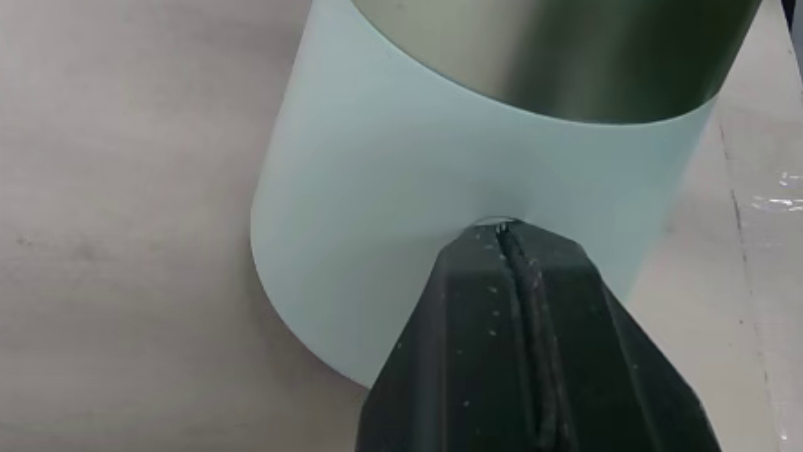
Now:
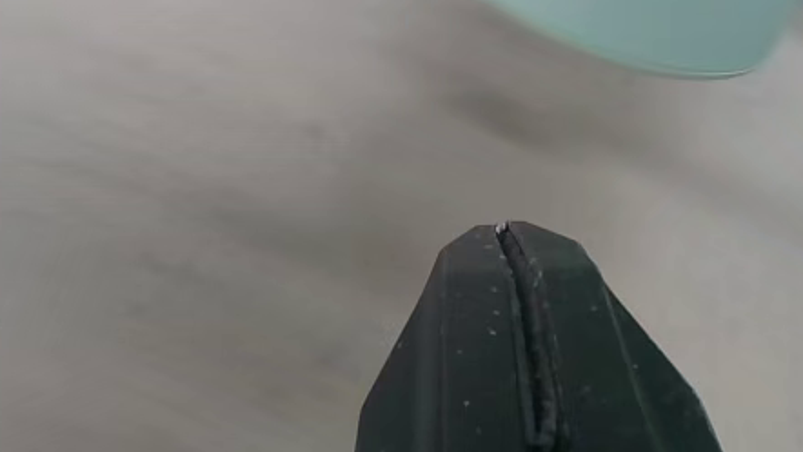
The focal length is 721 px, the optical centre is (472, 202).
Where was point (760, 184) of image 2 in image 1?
hidden
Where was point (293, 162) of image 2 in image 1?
[62, 311]
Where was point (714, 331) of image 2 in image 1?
hidden
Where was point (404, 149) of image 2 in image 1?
[216, 248]
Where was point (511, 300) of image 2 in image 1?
on the gripper
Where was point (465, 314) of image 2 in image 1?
on the gripper
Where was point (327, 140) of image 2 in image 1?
[107, 263]
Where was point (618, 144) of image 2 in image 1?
hidden
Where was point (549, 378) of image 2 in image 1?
on the gripper
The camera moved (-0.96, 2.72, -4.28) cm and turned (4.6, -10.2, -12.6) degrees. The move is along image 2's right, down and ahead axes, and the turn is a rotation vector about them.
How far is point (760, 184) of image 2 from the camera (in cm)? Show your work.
Same point in image 1: hidden, so can't triangulate
Estimated depth ≈ 22.6 cm
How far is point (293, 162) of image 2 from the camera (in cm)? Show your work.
Same point in image 1: (62, 311)
Lens distortion: small
With the camera's turn undone = (62, 311) rotated by (-4.6, 10.2, 12.6) degrees = (195, 287)
Shift in y = 287 - 162 = 125 px
Pixels from centre = 287 - 202 = 85 px
Depth = (focal length · move down - pixels from centre · move ahead) / shift = (721 · 2.72 - 85 · (-4.28)) / 125 = (1961.12 - (-363.8)) / 125 = 2324.92 / 125 = 18.6 cm
